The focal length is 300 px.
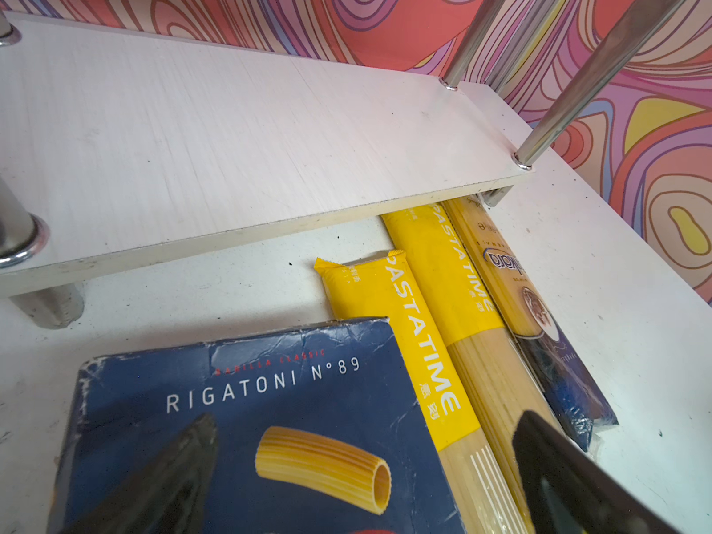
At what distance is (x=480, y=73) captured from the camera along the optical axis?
29.16 inches

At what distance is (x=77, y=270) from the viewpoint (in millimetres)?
146

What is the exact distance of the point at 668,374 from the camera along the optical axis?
35.9 centimetres

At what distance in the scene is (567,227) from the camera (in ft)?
1.53

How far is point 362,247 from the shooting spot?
0.968 feet

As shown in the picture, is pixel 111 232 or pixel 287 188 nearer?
pixel 111 232

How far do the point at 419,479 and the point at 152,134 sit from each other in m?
0.24

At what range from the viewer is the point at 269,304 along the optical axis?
0.761 ft

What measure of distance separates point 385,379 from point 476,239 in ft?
0.68

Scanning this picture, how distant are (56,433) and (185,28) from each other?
46.2 centimetres

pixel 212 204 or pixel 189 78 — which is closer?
pixel 212 204

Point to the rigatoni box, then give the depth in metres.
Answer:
(258, 393), 0.137 metres

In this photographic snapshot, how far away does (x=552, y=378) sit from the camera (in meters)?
0.25

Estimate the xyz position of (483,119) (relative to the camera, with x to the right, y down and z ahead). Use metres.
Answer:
(0.179, -0.192, 0.409)

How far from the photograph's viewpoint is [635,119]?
1.861 ft

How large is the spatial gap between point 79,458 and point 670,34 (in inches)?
34.81

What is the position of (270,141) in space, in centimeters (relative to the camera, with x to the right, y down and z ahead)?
(-6.6, -9.1, 23.1)

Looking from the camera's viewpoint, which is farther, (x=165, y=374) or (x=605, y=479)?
(x=165, y=374)
